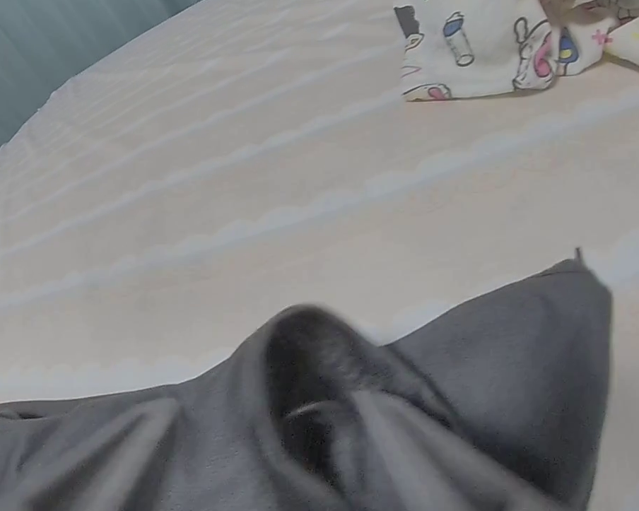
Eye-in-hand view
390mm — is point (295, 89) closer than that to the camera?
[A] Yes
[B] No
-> [A] Yes
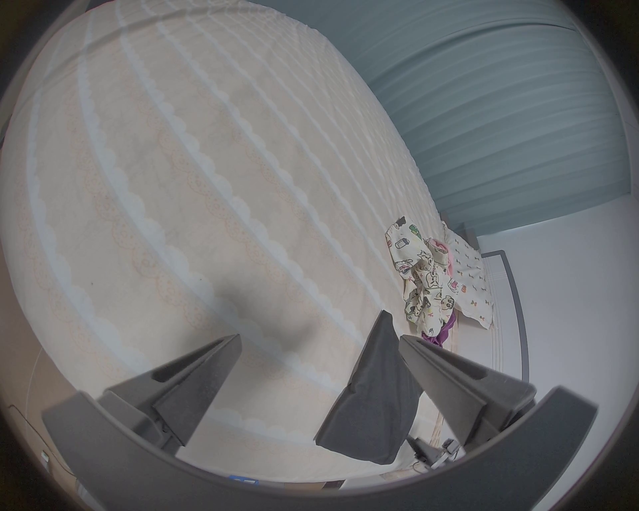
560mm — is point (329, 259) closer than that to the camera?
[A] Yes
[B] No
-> [A] Yes
